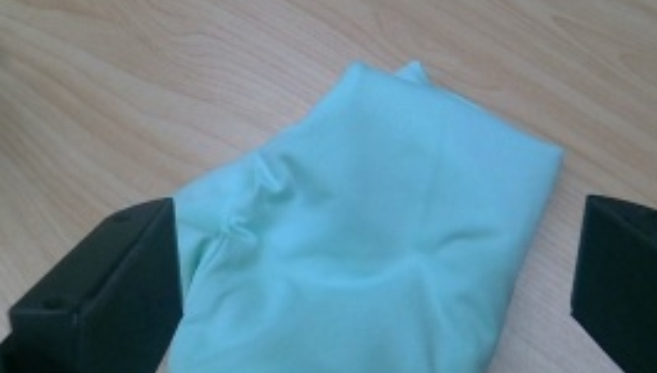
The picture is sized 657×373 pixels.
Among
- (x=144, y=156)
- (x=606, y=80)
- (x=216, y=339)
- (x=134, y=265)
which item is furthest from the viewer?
(x=606, y=80)

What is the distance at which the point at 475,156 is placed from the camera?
208mm

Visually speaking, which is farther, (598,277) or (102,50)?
(102,50)

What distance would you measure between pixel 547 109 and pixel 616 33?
0.225ft

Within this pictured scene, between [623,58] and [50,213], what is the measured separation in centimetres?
27.8

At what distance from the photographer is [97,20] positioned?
28.1 cm

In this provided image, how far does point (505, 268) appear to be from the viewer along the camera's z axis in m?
0.19

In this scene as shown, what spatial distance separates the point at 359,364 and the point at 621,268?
0.10 m

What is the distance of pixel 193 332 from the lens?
0.554 ft

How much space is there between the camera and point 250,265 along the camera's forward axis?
184mm

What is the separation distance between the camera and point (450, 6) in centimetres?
28.6

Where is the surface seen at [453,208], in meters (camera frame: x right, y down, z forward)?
(0.046, 0.008, 0.198)

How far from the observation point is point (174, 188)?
0.23 m

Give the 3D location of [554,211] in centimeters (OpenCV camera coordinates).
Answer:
(9.3, 1.0, 22.2)

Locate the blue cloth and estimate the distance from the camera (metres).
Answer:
[364,275], 0.184 metres

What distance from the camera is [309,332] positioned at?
0.551 feet

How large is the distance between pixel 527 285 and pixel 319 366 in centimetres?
9.1

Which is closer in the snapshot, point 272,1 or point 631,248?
point 631,248
